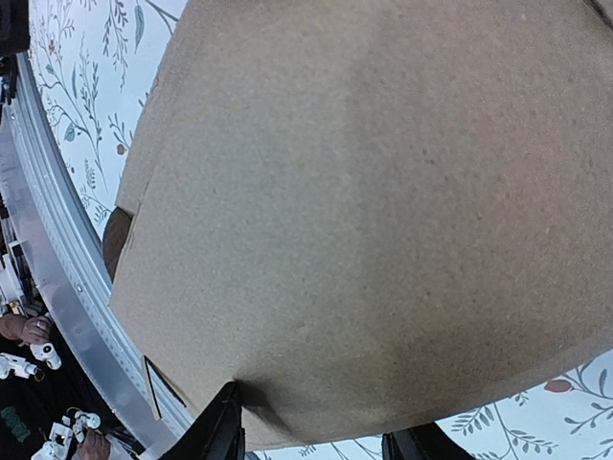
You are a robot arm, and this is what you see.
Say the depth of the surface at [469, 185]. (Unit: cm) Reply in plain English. In camera coordinates, the surface at [469, 185] has a depth of 6 cm.
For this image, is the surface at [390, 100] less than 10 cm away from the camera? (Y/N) Y
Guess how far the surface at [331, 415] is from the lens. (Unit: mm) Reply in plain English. The estimated depth of the surface at [331, 415] from the camera is 85 mm.
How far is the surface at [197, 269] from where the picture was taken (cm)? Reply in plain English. The surface at [197, 269] is at a depth of 10 cm.
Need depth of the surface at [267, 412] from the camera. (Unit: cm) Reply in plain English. From the lens, the surface at [267, 412] is about 10 cm away.
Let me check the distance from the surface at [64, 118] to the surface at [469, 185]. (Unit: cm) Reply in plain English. The segment joining the surface at [64, 118] and the surface at [469, 185] has a length of 30 cm.
